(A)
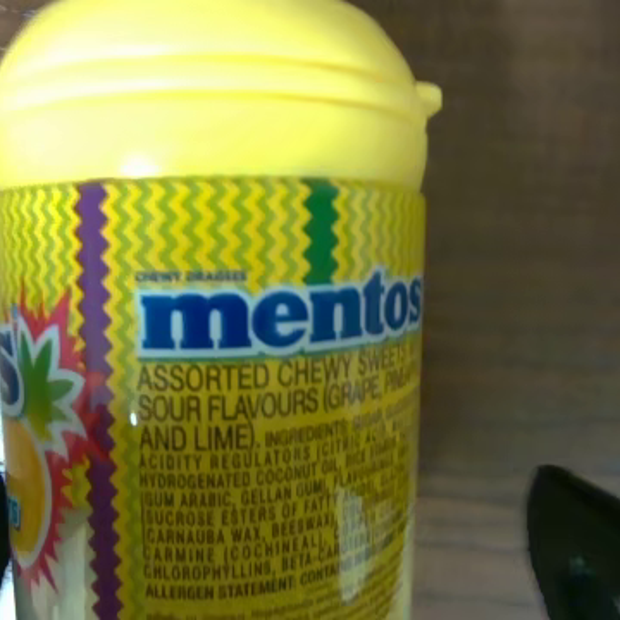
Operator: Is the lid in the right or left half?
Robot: left
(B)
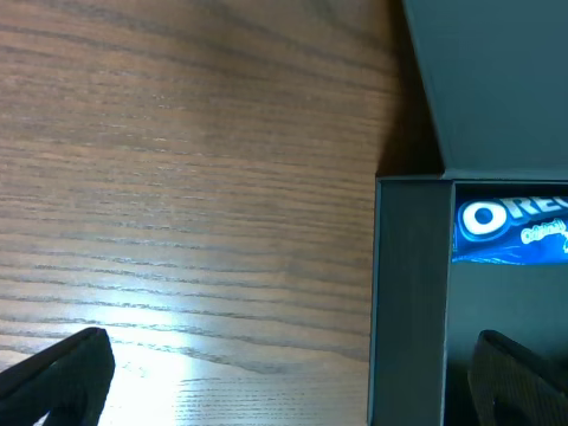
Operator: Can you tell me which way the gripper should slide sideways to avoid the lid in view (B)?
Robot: left
